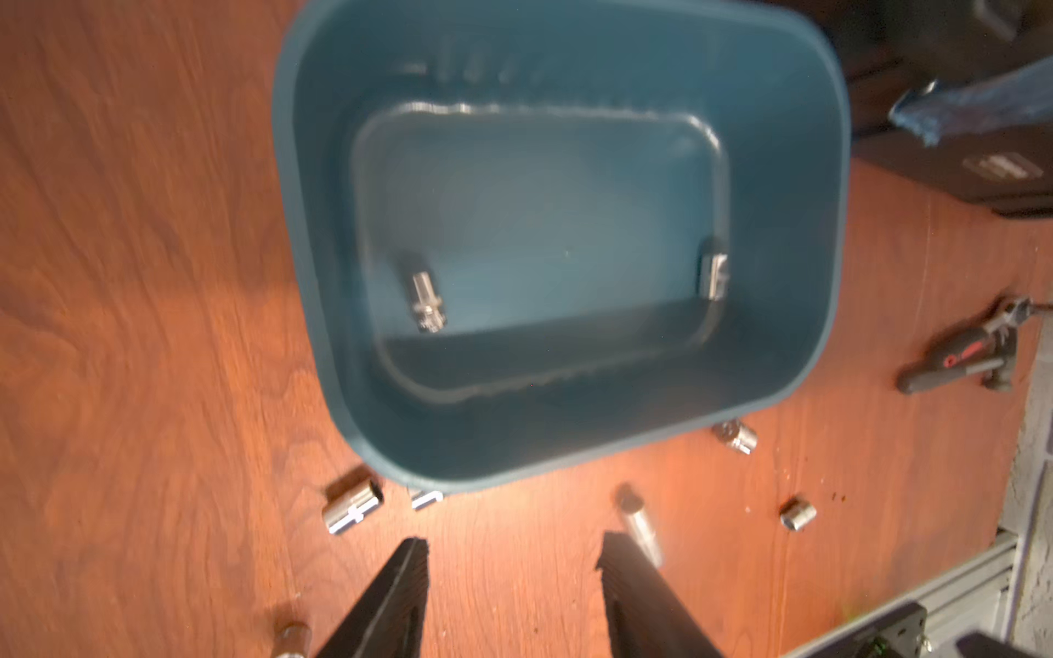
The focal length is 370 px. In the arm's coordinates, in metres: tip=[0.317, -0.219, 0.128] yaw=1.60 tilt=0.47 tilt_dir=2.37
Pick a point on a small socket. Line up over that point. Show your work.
Small socket: pixel (345, 512)
Where the gripper would land: (460, 425)
Error right in the image ≈ -0.053 m
Error up in the image ≈ -0.042 m
Image right, in the arm's axes = (cos(yaw), sin(yaw)) = (cos(1.60), sin(1.60)) = (-0.029, 1.000)
Image up, in the arm's axes = (-sin(yaw), cos(yaw)) = (-1.000, -0.029)
Move = error right × image right + error up × image up = -0.053 × (-0.029, 1.000) + (-0.042) × (-1.000, -0.029) = (0.044, -0.052) m
Target = tip + move = (0.317, -0.219) + (0.044, -0.052) = (0.361, -0.271) m
Distance to move = √(0.044² + (-0.052)²) = 0.068 m
Lined up before moving (within 0.02 m)? 0.068 ≥ 0.02, so no
